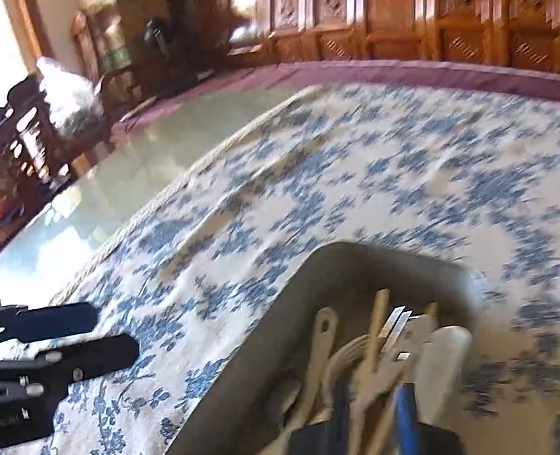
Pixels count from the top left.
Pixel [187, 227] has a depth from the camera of 19.0 inches.
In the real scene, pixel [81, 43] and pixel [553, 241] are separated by 85.9 inches, point to point.
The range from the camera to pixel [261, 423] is 9.6 inches.
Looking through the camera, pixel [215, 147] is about 25.8 inches away.
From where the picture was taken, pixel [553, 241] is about 11.5 inches away.
